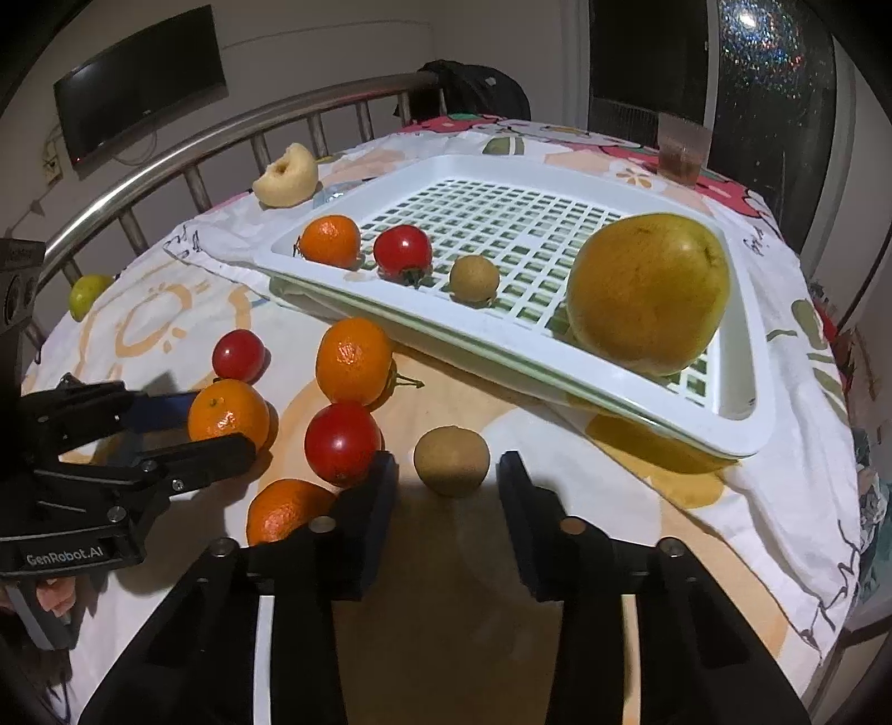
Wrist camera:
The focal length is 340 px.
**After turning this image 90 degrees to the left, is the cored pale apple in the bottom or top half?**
bottom

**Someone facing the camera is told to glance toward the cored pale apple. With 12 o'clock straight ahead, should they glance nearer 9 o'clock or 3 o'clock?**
3 o'clock

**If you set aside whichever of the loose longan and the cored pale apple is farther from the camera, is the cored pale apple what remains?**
no

